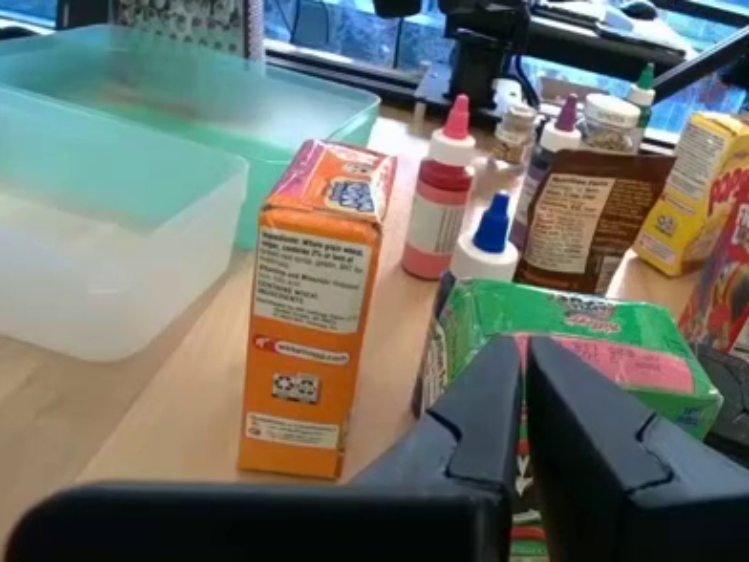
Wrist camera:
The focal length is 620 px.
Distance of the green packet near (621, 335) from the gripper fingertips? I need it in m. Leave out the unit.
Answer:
0.070
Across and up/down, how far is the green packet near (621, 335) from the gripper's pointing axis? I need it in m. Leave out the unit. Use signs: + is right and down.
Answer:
(0.034, 0.024)
